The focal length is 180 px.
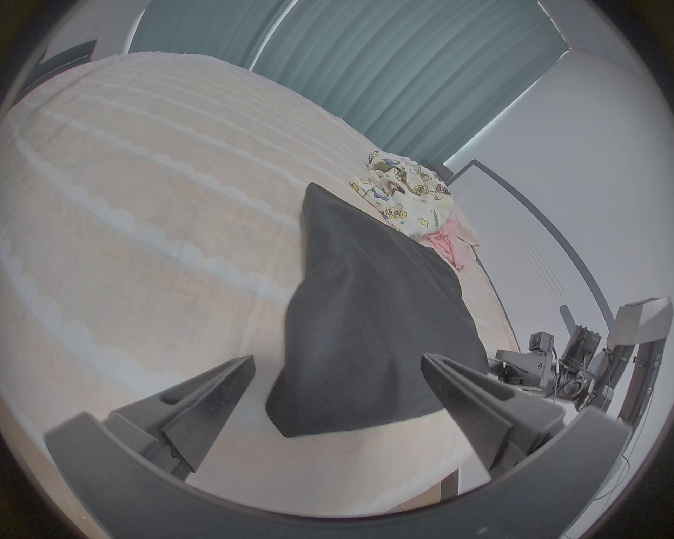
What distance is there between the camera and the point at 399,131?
1248 mm

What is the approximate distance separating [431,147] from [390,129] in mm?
425

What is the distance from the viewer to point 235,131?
0.659ft

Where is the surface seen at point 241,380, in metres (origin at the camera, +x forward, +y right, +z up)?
(0.072, -0.045, -0.053)

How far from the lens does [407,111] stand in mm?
1099

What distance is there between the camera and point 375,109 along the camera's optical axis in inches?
43.98

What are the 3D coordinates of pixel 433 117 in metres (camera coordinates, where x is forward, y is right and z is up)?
(1.102, 0.796, 1.258)

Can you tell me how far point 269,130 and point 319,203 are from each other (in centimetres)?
23.1

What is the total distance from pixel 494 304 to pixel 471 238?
391 millimetres

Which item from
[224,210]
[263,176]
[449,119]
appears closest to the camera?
[224,210]

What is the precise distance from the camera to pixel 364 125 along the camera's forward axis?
4.019ft

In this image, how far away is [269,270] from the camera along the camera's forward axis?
0.425ft

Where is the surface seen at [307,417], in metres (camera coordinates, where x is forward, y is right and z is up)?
(0.084, -0.016, -0.082)

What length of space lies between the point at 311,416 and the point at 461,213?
3.389 ft

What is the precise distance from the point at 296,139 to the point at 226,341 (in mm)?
366

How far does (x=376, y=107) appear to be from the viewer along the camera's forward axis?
1.100m

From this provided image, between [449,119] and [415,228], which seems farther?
[449,119]

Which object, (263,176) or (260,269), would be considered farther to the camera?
(263,176)

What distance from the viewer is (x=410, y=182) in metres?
0.392

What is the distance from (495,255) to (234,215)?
3.652 feet

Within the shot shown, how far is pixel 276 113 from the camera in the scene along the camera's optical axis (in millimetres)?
343

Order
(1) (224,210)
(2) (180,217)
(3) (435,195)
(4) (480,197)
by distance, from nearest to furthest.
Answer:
(2) (180,217) → (1) (224,210) → (3) (435,195) → (4) (480,197)

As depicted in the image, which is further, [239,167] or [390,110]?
[390,110]
